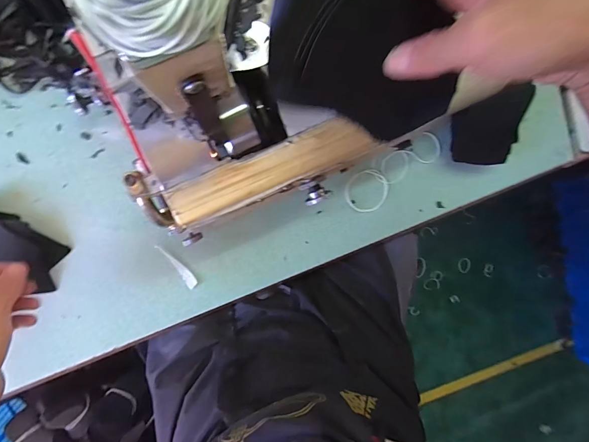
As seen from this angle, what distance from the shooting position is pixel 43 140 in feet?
1.29

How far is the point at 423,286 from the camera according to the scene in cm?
153.9

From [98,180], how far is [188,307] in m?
0.20

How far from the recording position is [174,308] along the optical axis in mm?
442

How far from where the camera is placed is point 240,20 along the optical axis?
273 mm

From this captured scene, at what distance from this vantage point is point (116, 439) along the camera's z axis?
81.5 cm

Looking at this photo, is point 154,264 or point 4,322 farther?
point 154,264

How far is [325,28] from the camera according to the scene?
0.28m

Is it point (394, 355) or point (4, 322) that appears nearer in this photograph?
point (4, 322)

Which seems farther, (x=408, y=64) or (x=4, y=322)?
(x=4, y=322)

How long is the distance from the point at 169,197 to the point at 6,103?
277 mm

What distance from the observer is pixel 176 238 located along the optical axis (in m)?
0.43

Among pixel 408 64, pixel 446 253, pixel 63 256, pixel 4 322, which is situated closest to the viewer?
pixel 408 64

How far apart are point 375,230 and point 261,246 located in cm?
16.4

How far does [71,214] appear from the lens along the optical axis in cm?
40.9

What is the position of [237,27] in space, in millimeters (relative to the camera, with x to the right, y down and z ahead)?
(-47, -159, 272)

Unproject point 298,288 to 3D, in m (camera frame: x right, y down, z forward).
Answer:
(0.006, 0.100, 0.496)

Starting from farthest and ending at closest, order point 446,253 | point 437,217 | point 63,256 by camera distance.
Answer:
point 446,253
point 437,217
point 63,256

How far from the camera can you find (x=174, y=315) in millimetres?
443

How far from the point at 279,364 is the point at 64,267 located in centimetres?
29.6

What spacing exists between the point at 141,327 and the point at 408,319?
135.1cm

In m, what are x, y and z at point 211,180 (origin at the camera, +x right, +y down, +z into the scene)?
(-0.073, -0.035, 0.290)

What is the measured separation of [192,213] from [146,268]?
180mm
